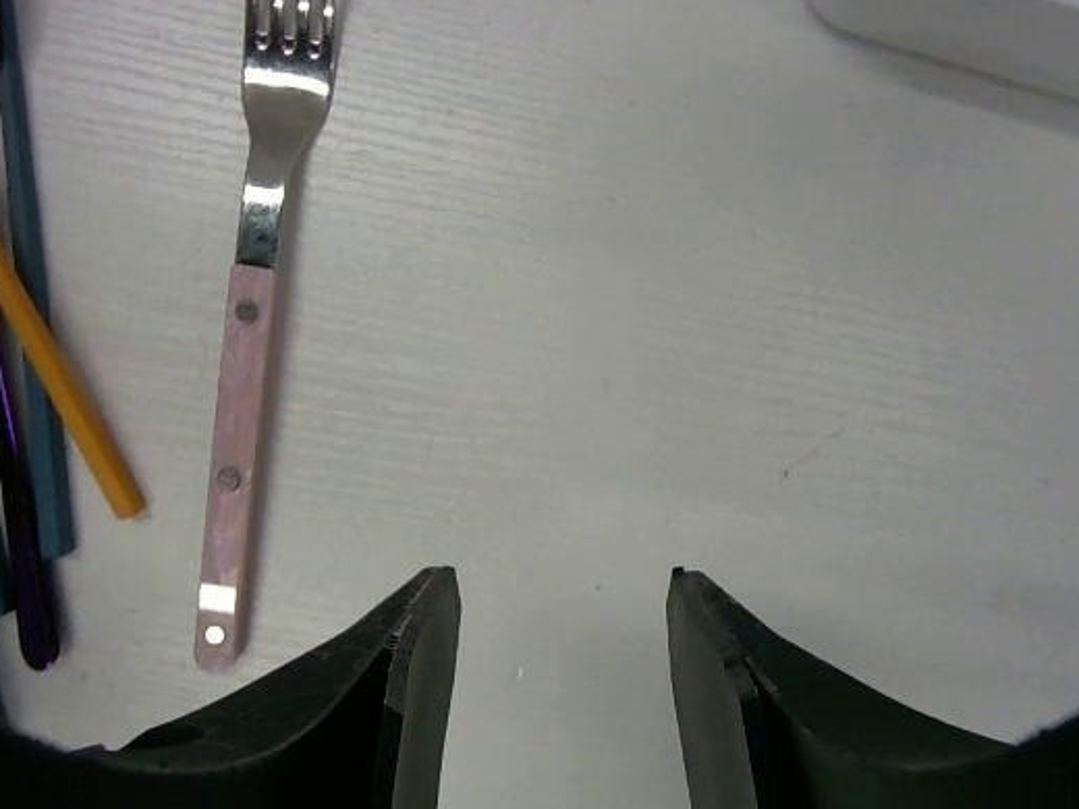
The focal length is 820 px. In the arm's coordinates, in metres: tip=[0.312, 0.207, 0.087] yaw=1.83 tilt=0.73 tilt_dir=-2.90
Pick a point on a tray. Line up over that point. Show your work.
Tray: at (1024, 32)
Where the gripper would land: (560, 509)
Gap right in the image: about 0.112 m
Gap up in the image: about 0.118 m
Image right, in the arm's axes = (cos(yaw), sin(yaw)) = (cos(1.83), sin(1.83)) = (-0.256, 0.967)
Image up, in the arm's axes = (-sin(yaw), cos(yaw)) = (-0.967, -0.256)
Move = gap right * image right + gap up * image up = 0.112 * (-0.256, 0.967) + 0.118 * (-0.967, -0.256) = (-0.143, 0.078) m
New position = tip + move = (0.312, 0.207) + (-0.143, 0.078) = (0.169, 0.285) m
Distance to move = sqrt((-0.143)^2 + 0.078^2) = 0.163 m
Lined up already (within 0.02 m)? 0.163 >= 0.02, so no
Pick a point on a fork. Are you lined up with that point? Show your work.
Fork: at (245, 332)
Where the gripper would land: (560, 509)
Gap right in the image: about -0.084 m
Gap up in the image: about 0.050 m
Image right, in the arm's axes = (cos(yaw), sin(yaw)) = (cos(1.83), sin(1.83)) = (-0.256, 0.967)
Image up, in the arm's axes = (-sin(yaw), cos(yaw)) = (-0.967, -0.256)
Move = gap right * image right + gap up * image up = -0.084 * (-0.256, 0.967) + 0.050 * (-0.967, -0.256) = (-0.027, -0.094) m
New position = tip + move = (0.312, 0.207) + (-0.027, -0.094) = (0.285, 0.113) m
Distance to move = sqrt((-0.027)^2 + (-0.094)^2) = 0.098 m
Lined up (within 0.02 m)? 0.098 >= 0.02, so no
